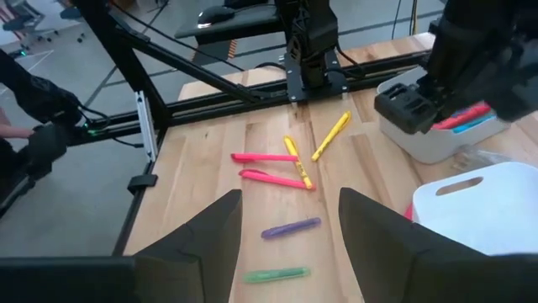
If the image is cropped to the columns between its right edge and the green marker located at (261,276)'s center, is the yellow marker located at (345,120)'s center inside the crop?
yes

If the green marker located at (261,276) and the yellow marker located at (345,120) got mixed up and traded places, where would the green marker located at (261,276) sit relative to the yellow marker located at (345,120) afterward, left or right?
right

